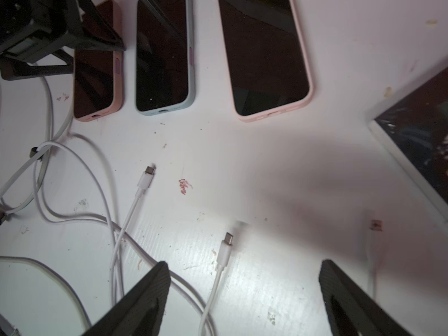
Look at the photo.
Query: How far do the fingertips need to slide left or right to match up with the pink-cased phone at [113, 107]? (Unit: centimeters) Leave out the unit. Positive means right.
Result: -15.7
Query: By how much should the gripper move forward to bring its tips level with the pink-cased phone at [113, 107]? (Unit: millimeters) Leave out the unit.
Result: 168
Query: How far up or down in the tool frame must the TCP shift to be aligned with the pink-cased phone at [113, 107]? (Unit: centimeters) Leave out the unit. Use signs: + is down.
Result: -4.5
